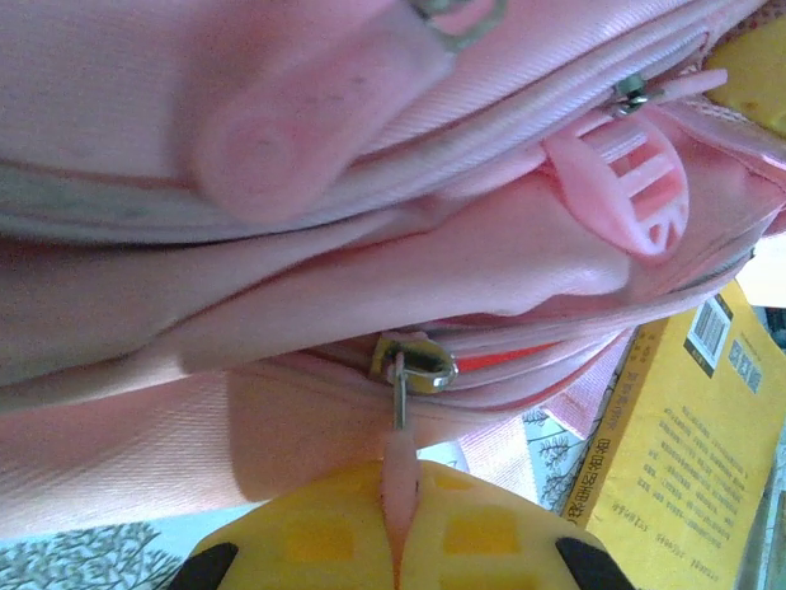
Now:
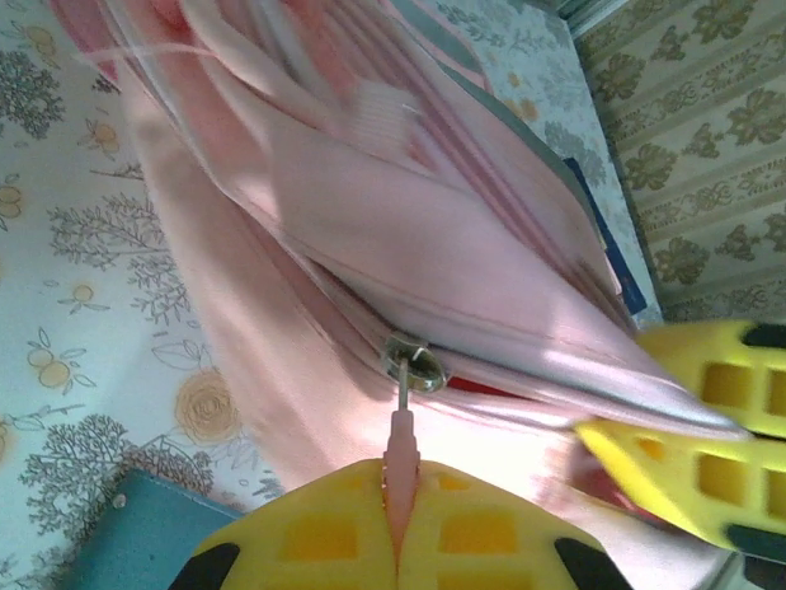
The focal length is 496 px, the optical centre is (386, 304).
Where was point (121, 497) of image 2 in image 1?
out of view
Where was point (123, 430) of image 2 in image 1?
[152, 534]
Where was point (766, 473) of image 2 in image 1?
out of view
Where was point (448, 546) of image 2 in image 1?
on the gripper
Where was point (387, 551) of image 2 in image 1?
on the gripper
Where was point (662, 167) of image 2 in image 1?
out of view
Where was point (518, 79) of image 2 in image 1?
out of view
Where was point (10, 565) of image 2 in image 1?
out of view
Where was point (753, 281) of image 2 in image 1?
out of view
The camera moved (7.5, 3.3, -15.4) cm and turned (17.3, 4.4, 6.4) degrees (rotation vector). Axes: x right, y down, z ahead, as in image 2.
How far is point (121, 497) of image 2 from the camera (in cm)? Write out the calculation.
Same point in image 1: out of view, so can't triangulate
Depth ≈ 23.1 cm
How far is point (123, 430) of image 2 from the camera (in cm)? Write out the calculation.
Same point in image 1: (152, 534)
Lens distortion: small
Corrected for the turn = (152, 534) rotated by (-17.3, -4.4, -6.4) degrees = (84, 809)
Parallax in y = 809 - 430 = 379 px
Pixels from centre = 809 - 304 = 505 px
Depth = (focal length * move down - pixels from centre * move ahead) / parallax = (496 * 3.3 - 505 * (-15.4)) / 379 = (1636.8 - (-7777)) / 379 = 9413.8 / 379 = 24.8 cm
